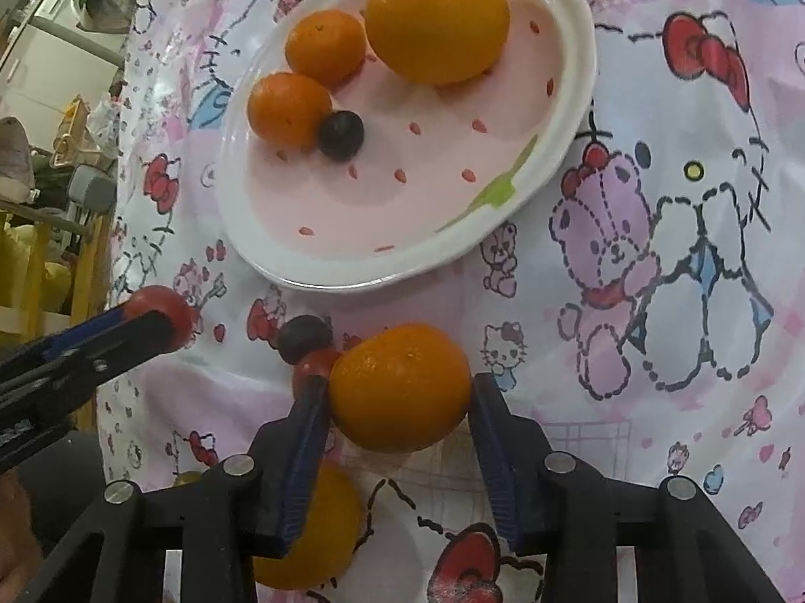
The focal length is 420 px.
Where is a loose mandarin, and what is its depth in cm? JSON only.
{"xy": [402, 386], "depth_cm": 10.3}
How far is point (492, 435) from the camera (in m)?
0.087
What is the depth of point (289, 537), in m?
0.065
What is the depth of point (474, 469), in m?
0.136
